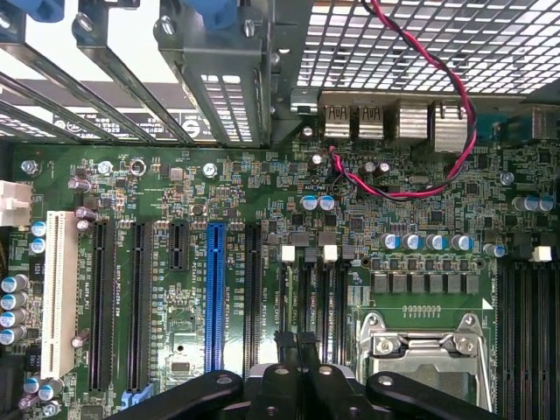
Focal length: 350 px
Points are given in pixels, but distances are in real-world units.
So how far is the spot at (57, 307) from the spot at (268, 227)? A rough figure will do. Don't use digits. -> Five inches
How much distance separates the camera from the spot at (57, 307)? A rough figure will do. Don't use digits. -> Seven inches
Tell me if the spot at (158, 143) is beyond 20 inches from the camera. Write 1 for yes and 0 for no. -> 0
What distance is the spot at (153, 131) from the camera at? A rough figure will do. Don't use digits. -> Seven inches
